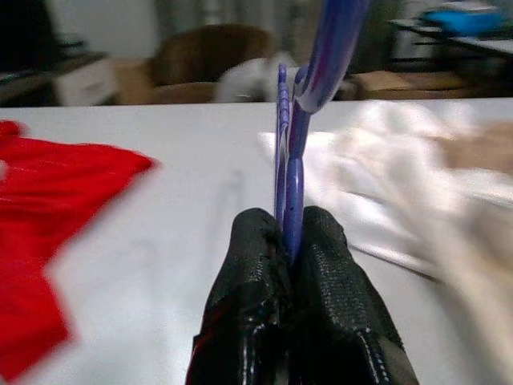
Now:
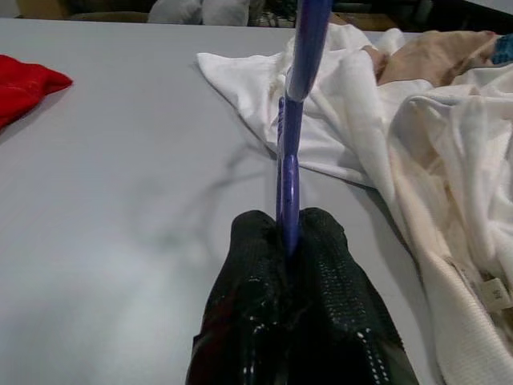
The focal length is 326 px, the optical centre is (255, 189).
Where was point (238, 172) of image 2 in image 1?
hidden
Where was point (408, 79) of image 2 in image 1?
[473, 166]
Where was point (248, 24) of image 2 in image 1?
hidden
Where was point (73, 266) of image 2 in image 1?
[151, 351]
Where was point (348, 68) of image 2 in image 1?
[408, 155]
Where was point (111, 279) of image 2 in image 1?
[183, 367]
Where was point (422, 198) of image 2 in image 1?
[498, 303]
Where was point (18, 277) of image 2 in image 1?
[106, 357]
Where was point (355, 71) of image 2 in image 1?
[416, 159]
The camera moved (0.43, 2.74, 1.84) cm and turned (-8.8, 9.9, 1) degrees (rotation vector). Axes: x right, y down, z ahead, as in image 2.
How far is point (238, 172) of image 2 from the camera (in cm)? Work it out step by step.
Same point in image 1: hidden, so can't triangulate
Depth by eye ~ 25.8 cm
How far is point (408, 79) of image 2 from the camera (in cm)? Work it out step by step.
Same point in image 1: (473, 166)
Lens distortion: small
Corrected for the turn = (473, 166) rotated by (8.8, -9.9, -1) degrees = (402, 116)
Disparity in y = 116 - 79 = 37 px
Pixels from centre = 116 - 189 = -73 px
Depth = (focal length * move down - pixels from centre * move ahead) / disparity = (326 * 2.74 - (-73) * 1.84) / 37 = (893.24 - (-134.32)) / 37 = 1027.56 / 37 = 27.8 cm
